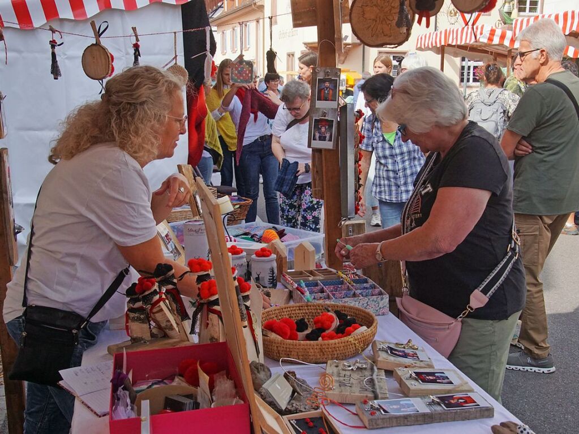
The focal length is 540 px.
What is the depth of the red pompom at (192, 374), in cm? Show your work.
Endpoints: (195, 362), (197, 386)
Physical size ≈ 6.2 cm
Apparent size = √((197 - 195)² + (386 - 362)²) = 24 px
Distance from the camera = focal length × physical size / apparent size = 540 × 6.2 / 24 = 139.5 cm
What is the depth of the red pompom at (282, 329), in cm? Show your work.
Endpoints: (272, 323), (290, 335)
Physical size ≈ 6.9 cm
Apparent size = √((290 - 272)² + (335 - 323)²) = 22 px
Distance from the camera = focal length × physical size / apparent size = 540 × 6.9 / 22 = 169.4 cm
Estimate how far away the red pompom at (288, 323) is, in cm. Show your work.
Endpoints: (280, 319), (296, 330)
Physical size ≈ 6.6 cm
Apparent size = √((296 - 280)² + (330 - 319)²) = 19 px
Distance from the camera = focal length × physical size / apparent size = 540 × 6.6 / 19 = 187.6 cm
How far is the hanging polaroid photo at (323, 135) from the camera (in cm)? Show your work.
Endpoints: (322, 117), (322, 149)
Physical size ≈ 14.5 cm
Apparent size = 149 - 117 = 32 px
Distance from the camera = focal length × physical size / apparent size = 540 × 14.5 / 32 = 244.7 cm
